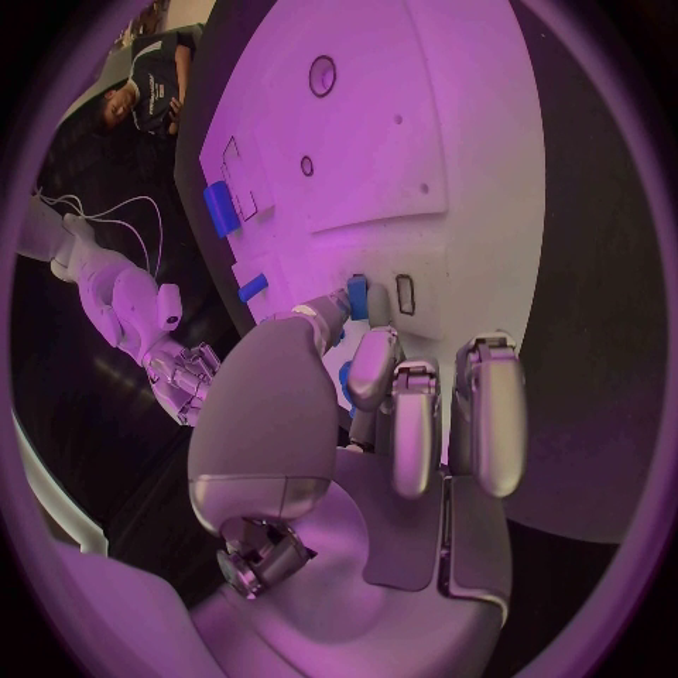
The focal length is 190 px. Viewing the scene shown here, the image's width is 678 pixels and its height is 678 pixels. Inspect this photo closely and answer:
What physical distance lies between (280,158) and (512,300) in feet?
0.63

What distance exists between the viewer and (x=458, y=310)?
11.0 cm

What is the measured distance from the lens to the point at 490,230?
0.08 m

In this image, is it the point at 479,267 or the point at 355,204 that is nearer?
the point at 479,267

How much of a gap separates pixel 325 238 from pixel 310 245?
0.90 inches

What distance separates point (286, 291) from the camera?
23.1 cm

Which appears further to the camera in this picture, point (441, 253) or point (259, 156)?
point (259, 156)

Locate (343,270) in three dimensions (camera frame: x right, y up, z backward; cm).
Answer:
(0.1, 4.3, -14.9)

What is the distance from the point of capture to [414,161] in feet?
0.25

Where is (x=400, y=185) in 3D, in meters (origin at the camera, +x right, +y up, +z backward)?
(0.031, 0.066, -0.088)

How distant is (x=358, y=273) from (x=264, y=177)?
125 millimetres

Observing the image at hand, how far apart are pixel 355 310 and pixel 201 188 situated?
399 mm

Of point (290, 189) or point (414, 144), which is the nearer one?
point (414, 144)

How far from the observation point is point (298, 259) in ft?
0.62

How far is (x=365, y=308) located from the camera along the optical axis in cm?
14.0

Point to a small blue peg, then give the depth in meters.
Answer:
[358,295], 0.138 meters

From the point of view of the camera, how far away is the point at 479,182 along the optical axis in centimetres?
6.8

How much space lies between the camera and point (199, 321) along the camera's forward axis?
911 mm
